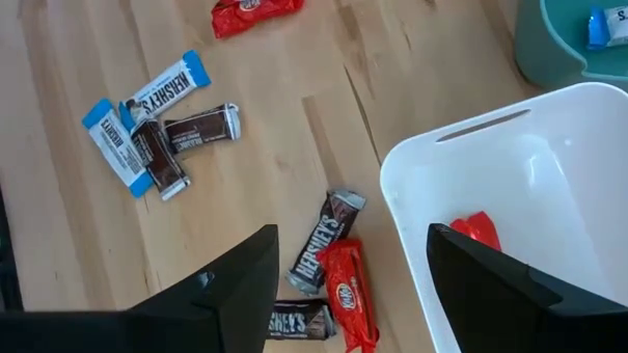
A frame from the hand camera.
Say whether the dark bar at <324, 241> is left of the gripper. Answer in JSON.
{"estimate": true}
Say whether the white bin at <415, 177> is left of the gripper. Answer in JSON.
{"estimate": false}
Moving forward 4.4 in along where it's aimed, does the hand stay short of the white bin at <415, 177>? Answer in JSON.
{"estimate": true}
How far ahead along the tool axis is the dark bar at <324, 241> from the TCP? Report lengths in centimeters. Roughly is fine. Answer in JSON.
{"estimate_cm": 14}
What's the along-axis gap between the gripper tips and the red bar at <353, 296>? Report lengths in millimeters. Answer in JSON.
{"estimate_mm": 104}
